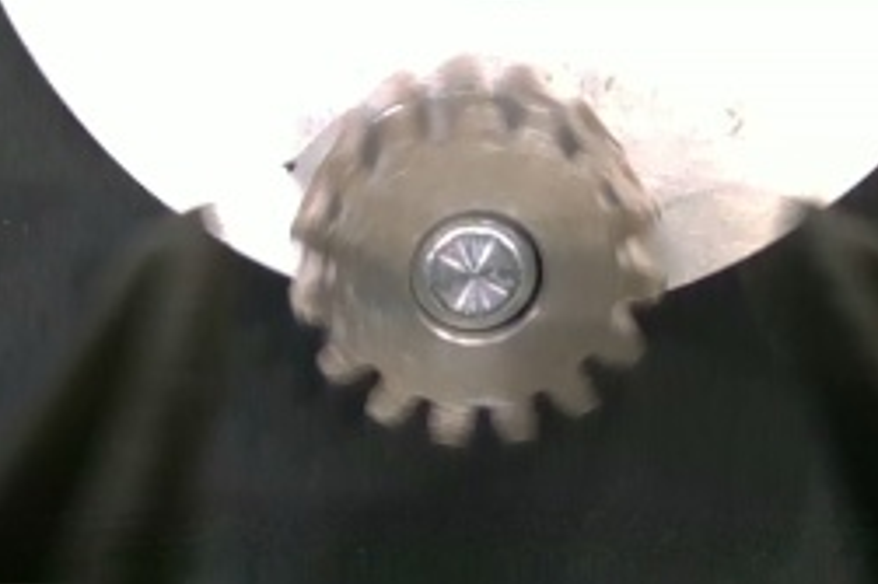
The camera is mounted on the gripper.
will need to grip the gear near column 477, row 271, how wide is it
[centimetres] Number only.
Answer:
3.7
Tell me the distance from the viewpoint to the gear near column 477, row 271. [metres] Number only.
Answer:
0.118
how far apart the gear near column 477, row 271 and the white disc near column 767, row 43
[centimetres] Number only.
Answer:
5.5
